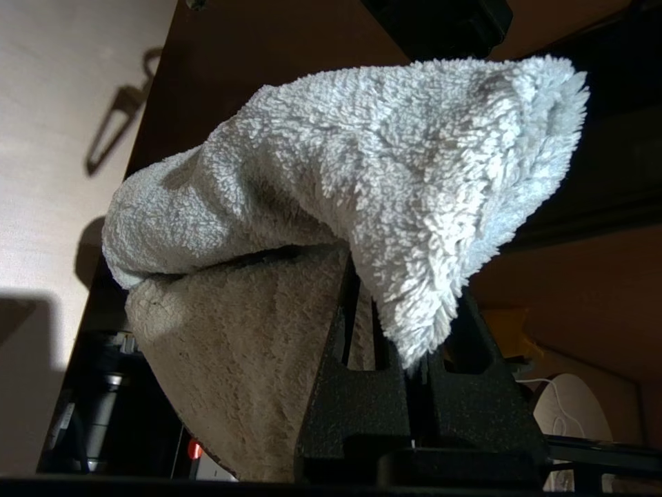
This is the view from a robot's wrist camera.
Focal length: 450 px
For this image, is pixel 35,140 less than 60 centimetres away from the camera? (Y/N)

Y.

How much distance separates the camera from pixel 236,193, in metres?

0.148 metres.

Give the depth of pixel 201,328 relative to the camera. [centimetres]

17.3 centimetres.

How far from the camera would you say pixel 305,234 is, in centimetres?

14.1 centimetres.

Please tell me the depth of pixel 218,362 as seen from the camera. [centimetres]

16.5 centimetres.

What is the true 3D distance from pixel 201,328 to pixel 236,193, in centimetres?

5.8 centimetres.

